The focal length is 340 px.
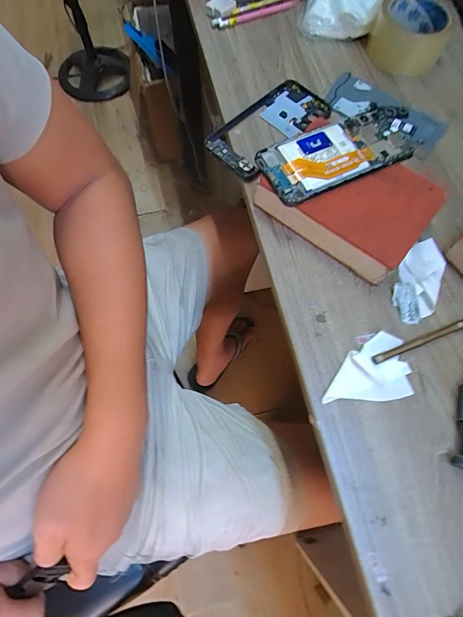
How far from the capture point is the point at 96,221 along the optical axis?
30.7cm

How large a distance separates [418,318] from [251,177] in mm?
229

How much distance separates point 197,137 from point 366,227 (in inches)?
32.67

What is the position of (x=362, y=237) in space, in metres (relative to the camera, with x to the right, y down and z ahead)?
(0.125, -0.067, 0.324)

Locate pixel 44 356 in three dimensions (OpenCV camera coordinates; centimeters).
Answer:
(-14.8, 3.8, 26.9)

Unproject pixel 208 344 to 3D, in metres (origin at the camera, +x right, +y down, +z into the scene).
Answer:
(-0.056, 0.090, 0.847)

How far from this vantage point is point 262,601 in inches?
32.85

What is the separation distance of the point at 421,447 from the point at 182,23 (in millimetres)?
908

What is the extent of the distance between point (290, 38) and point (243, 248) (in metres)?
0.334

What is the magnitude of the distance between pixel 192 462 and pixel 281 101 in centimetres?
47.2

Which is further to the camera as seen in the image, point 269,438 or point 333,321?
point 269,438

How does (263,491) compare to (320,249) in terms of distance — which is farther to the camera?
(263,491)

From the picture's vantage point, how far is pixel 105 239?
313 mm

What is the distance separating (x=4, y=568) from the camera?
0.947 feet

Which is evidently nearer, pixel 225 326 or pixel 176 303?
pixel 176 303

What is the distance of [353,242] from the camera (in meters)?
0.324

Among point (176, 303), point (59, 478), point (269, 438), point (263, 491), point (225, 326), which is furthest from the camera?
point (225, 326)

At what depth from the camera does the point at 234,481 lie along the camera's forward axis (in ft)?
1.363

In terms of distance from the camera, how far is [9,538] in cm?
28.3

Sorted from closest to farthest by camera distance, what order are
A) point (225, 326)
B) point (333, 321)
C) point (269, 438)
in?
point (333, 321) < point (269, 438) < point (225, 326)

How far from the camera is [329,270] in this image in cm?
35.5

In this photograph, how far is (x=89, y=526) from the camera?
0.896 ft

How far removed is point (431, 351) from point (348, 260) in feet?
0.382
